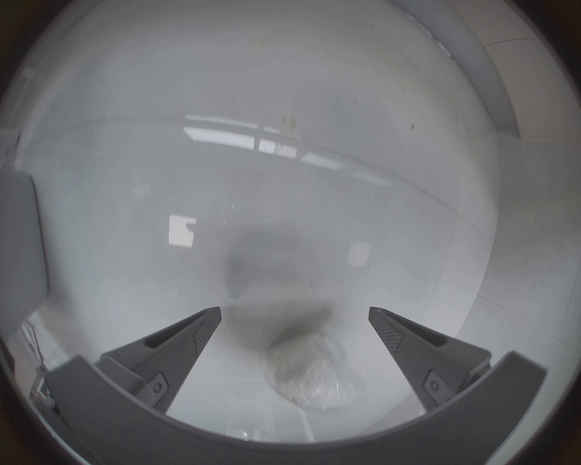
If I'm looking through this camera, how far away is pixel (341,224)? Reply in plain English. The depth is 11.9 cm.
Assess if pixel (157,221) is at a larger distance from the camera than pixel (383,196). no
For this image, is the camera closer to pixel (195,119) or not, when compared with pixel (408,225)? yes
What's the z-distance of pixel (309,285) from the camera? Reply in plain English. 12.2 cm, roughly.
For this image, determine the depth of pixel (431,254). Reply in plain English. It's 16.4 cm away.
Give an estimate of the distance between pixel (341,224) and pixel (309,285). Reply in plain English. Roughly 5.5 cm.
